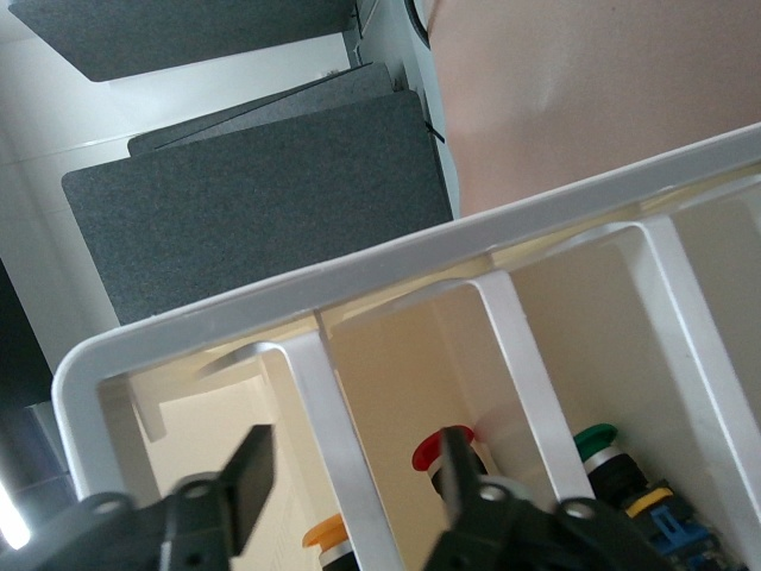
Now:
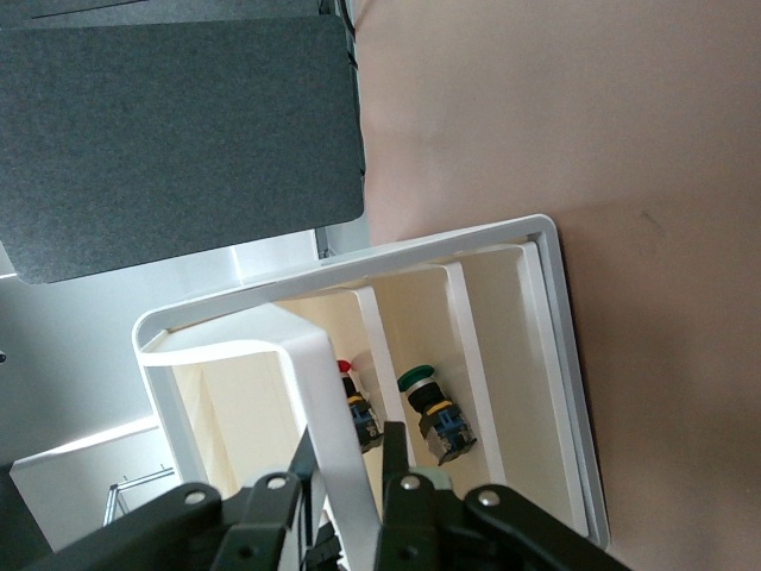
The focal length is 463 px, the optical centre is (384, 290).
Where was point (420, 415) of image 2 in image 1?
hidden
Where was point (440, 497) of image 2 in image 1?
on the gripper
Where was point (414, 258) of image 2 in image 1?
[582, 204]
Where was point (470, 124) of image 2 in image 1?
[609, 52]
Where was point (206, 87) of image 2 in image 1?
[295, 176]
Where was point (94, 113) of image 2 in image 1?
[200, 214]
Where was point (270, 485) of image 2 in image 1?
on the gripper
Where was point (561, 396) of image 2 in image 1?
out of view
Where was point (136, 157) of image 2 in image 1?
[236, 249]
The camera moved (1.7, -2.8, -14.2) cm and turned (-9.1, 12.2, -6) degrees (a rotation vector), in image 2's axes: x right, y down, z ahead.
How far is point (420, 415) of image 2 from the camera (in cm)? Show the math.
Same point in image 1: hidden, so can't triangulate
Depth ≈ 39.6 cm
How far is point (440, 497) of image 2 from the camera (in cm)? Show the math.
Same point in image 1: it moves with the camera, so can't triangulate
Depth ≈ 12.0 cm
